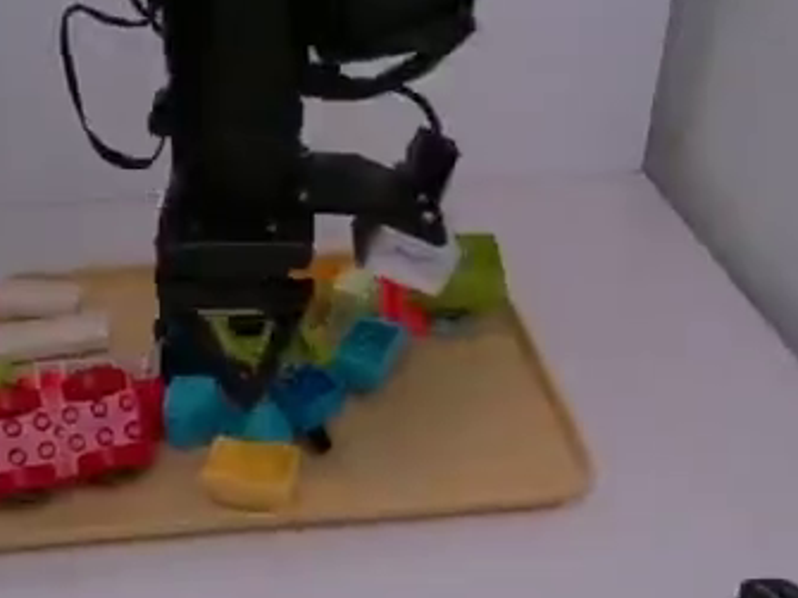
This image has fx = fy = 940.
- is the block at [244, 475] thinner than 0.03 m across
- No
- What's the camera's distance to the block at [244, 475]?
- The depth is 0.499 m.
